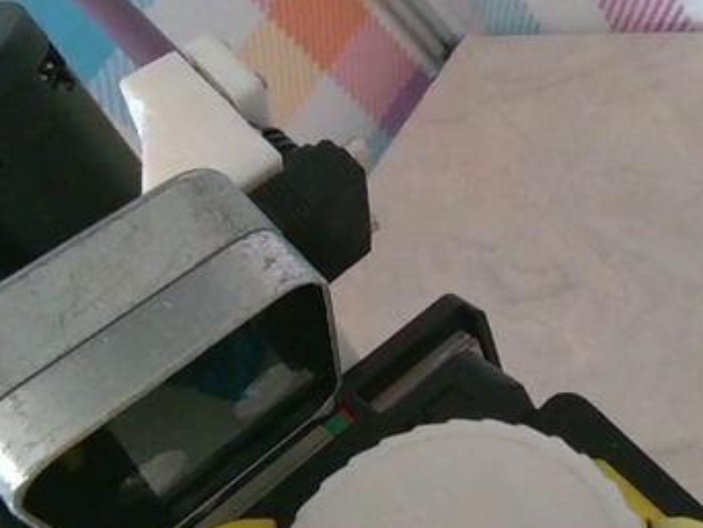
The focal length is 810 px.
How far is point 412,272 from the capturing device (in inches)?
27.44

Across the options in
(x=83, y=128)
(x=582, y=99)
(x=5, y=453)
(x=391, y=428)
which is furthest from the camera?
(x=582, y=99)

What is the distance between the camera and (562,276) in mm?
572

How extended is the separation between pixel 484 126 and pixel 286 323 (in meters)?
0.664

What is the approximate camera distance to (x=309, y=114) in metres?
0.866

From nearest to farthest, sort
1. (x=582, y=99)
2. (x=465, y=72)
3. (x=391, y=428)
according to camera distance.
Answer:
(x=391, y=428), (x=582, y=99), (x=465, y=72)

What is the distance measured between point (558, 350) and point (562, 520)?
0.472 metres

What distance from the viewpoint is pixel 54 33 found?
0.725 meters

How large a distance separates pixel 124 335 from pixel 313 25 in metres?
0.797

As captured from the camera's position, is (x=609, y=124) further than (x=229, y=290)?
Yes

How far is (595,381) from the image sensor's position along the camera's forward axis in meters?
0.504

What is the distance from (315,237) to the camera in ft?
0.386

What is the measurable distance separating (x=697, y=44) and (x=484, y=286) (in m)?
0.255

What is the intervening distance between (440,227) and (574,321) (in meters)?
0.194

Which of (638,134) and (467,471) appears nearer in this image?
(467,471)

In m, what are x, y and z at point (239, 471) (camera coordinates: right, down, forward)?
(-0.019, 0.036, 0.143)

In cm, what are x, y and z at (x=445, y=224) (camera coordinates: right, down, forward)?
(8.3, -3.4, 70.2)

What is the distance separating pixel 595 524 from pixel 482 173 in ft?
2.101

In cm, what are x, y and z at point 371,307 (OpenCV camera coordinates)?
(1.9, 3.8, 70.9)

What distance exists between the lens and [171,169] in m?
0.121

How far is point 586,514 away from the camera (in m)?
0.083

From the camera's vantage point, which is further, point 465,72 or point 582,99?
point 465,72

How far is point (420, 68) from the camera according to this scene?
0.926 m
